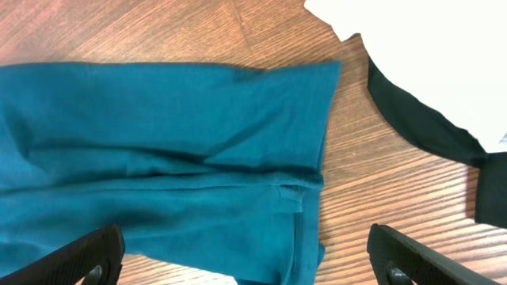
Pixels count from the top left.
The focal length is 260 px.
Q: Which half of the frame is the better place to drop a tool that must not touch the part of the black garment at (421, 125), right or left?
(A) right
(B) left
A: (B)
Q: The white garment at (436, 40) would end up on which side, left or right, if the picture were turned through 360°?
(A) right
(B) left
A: (A)
